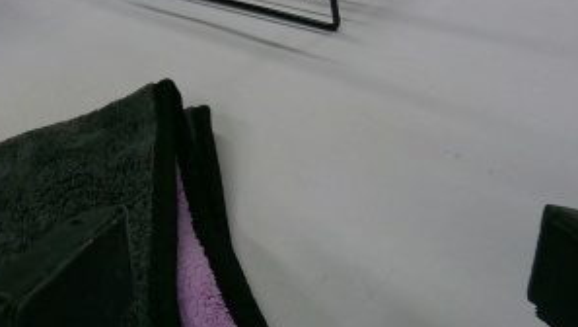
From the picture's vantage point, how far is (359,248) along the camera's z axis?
0.538 feet

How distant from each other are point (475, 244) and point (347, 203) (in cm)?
5.3

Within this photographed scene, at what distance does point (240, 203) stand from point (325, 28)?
0.442 ft

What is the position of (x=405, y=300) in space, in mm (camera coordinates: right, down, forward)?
(41, 49, 146)

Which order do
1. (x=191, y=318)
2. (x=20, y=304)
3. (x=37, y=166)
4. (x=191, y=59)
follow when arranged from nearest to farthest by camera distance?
(x=20, y=304) < (x=191, y=318) < (x=37, y=166) < (x=191, y=59)

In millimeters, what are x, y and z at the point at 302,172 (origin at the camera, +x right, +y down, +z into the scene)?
(6, 4, 196)

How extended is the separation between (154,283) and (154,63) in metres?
0.185

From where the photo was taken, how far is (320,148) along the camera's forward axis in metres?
0.203

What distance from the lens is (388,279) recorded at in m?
0.153

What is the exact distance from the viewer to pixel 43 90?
292mm

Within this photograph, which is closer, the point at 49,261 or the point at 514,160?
the point at 49,261

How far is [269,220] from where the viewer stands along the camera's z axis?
0.594ft

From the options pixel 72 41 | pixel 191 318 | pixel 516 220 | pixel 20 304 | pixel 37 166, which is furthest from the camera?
pixel 72 41

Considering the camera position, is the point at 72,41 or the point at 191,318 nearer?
the point at 191,318

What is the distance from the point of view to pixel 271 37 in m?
0.276

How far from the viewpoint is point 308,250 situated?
0.550ft

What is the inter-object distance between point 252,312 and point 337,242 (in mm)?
47

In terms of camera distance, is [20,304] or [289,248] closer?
[20,304]

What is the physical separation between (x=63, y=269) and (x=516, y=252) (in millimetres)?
146

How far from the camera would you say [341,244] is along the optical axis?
0.166 m

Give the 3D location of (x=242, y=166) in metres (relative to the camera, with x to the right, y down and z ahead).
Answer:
(-0.023, 0.002, 0.206)

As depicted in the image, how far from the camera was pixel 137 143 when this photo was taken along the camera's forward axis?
0.646ft
